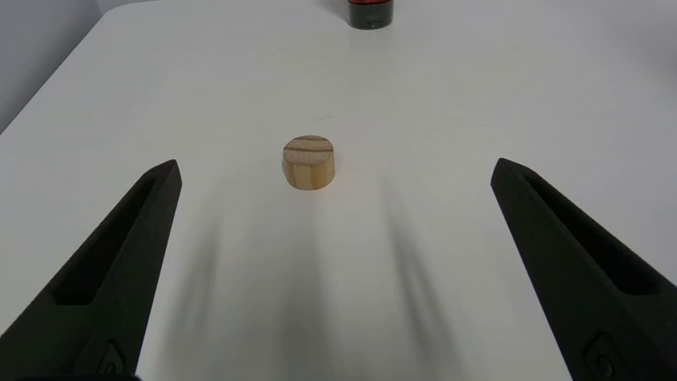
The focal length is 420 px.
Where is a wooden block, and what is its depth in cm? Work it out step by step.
Position in the image: (308, 151)
Opposite edges: (308, 135), (308, 189)
Apparent size = 189 - 135 = 54 px
Real size: about 3.5 cm
Distance = focal length * real size / apparent size = 420 * 3.5 / 54 = 27.2 cm
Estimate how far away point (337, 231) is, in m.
0.237
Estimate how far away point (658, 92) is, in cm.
30.6
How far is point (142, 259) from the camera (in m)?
0.091
